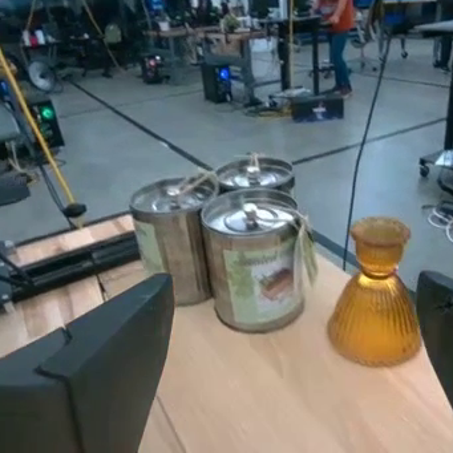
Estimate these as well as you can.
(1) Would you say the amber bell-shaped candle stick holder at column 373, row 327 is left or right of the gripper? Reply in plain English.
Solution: The amber bell-shaped candle stick holder at column 373, row 327 is positioned to the gripper's right.
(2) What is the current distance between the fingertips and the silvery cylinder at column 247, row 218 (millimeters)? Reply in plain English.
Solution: Straight-line range from the fingertips to the silvery cylinder at column 247, row 218: 210 mm.
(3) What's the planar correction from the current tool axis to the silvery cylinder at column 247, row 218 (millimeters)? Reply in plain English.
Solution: In the tool frame, pointing the fingers straight at the silvery cylinder at column 247, row 218 calls for a shift of 18 mm left and 57 mm down.
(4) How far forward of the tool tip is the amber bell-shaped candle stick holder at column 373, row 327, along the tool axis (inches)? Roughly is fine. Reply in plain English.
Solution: To be level with the amber bell-shaped candle stick holder at column 373, row 327, the gripper must still advance 6 in.
